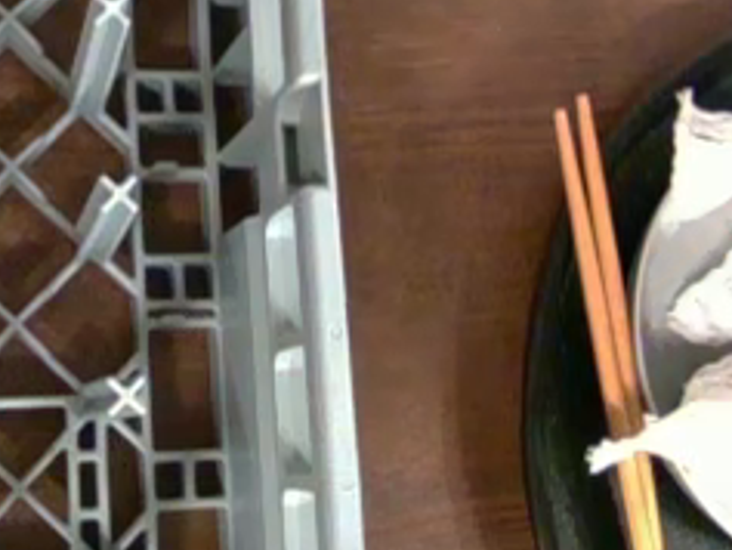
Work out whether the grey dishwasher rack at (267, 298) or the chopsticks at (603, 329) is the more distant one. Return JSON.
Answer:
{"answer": "chopsticks"}
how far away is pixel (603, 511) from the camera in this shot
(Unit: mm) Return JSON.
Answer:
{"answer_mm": 401}
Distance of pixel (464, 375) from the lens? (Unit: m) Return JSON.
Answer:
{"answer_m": 0.394}
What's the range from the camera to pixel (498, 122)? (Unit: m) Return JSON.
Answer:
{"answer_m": 0.418}
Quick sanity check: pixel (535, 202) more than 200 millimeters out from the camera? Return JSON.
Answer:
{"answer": true}
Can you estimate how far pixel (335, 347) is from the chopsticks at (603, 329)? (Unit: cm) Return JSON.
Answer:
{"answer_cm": 14.8}
